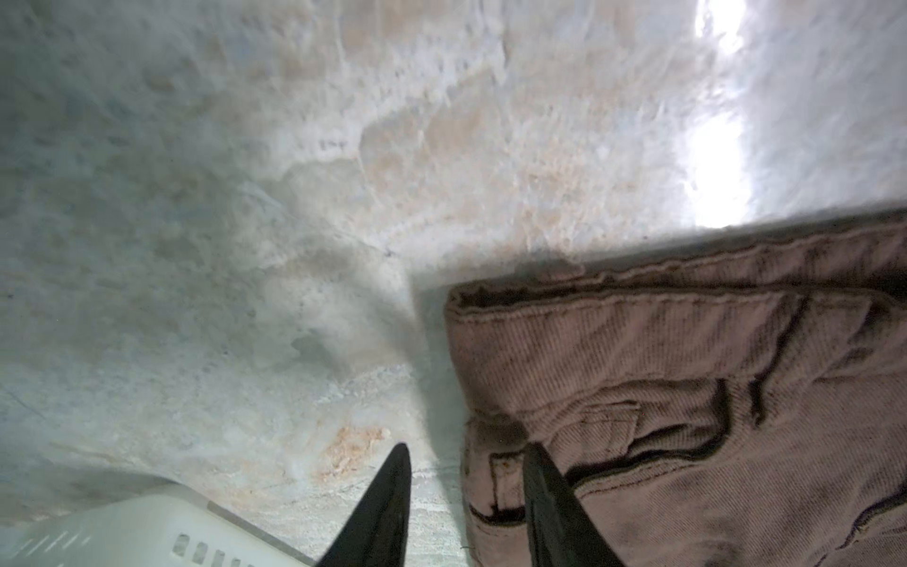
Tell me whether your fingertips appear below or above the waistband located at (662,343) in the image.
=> below
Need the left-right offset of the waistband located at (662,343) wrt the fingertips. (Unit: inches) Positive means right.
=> 2
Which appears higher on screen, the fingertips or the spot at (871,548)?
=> the fingertips
